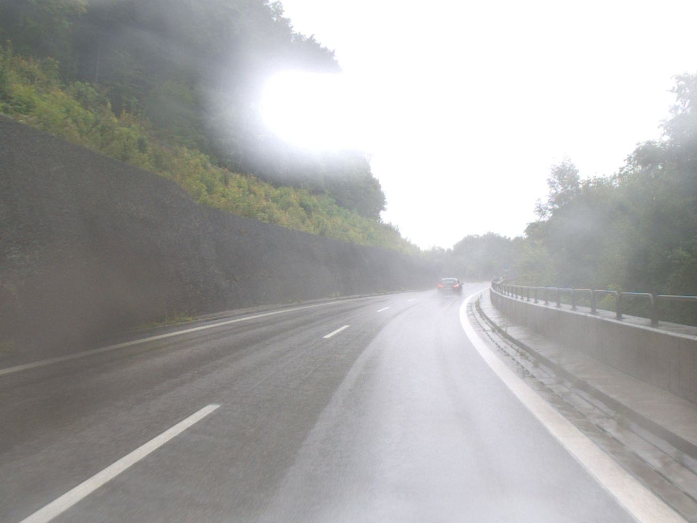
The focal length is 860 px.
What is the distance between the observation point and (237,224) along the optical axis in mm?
42565

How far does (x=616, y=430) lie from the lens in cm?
890

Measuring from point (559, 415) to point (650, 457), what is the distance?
1.99m

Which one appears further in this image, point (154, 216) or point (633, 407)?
point (154, 216)

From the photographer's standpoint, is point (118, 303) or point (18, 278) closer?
point (18, 278)

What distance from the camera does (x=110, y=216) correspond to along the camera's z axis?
85.3 ft

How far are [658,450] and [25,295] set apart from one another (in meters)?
14.7

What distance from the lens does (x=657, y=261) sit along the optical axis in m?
25.5

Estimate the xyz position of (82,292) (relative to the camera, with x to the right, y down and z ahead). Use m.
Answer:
(-6.48, 0.73, 21.58)

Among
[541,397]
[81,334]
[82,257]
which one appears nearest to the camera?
[541,397]

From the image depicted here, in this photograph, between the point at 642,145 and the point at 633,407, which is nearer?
the point at 633,407

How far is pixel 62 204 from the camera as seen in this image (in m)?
22.3

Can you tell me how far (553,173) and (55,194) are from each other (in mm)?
36911

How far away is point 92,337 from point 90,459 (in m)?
13.0

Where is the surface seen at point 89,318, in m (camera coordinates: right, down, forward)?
(-6.35, 1.35, 21.64)

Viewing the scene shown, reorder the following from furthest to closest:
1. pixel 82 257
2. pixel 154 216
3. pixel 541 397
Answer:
1. pixel 154 216
2. pixel 82 257
3. pixel 541 397

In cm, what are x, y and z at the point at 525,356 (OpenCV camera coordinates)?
(362, 185, 1742)

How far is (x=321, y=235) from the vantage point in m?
69.4

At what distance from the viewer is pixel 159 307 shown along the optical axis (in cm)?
2618

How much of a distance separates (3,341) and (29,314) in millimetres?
1447

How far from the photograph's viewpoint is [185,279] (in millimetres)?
30775

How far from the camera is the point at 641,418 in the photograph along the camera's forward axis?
890 centimetres

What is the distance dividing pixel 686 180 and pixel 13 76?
2550 cm
